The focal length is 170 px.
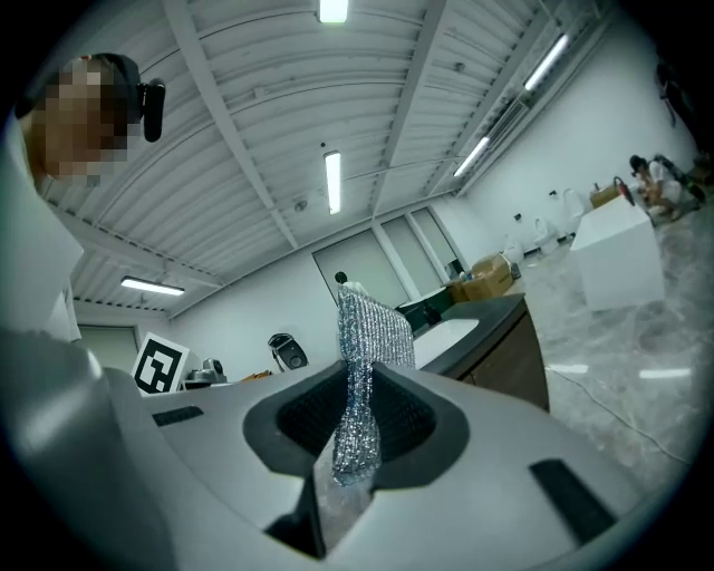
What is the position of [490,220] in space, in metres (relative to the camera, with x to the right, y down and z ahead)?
(3.688, -1.701, 3.815)

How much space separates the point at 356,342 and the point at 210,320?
14.644ft

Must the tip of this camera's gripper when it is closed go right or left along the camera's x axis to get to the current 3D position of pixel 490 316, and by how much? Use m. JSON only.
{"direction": "right", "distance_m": 0.529}

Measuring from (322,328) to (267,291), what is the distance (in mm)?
1423

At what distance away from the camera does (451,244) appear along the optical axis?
160.87 inches

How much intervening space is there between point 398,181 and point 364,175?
4.156ft

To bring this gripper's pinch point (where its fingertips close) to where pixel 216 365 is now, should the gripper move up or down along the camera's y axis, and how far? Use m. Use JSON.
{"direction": "down", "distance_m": 0.051}

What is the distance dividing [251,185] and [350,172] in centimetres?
145.6

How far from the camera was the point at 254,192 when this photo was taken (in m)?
1.813

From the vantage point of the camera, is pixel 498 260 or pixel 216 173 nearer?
pixel 216 173

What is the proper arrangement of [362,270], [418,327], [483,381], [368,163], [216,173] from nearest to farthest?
1. [483,381]
2. [216,173]
3. [368,163]
4. [418,327]
5. [362,270]

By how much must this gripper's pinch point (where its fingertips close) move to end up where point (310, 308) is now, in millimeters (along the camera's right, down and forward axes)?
(-951, 500, 3271)

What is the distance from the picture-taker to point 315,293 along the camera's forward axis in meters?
3.458

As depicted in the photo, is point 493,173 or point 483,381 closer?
point 483,381

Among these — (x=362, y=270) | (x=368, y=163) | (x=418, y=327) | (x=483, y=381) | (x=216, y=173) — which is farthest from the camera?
(x=362, y=270)

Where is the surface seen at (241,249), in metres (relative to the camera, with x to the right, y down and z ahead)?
(-2.108, -0.589, 2.698)

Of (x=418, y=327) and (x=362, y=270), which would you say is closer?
(x=418, y=327)

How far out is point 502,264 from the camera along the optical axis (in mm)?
2386

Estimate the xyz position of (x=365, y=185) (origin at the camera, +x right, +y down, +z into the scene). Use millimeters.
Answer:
(147, -1743, 2822)

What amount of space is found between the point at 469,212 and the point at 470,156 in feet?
6.454

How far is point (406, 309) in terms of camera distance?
291.7 centimetres

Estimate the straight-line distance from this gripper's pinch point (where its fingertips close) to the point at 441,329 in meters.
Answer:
0.800

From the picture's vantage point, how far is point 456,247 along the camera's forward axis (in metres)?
3.937

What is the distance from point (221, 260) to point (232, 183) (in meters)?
1.720

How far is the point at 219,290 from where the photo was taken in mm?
3183

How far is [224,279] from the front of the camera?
3.087 metres

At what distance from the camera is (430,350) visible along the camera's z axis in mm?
612
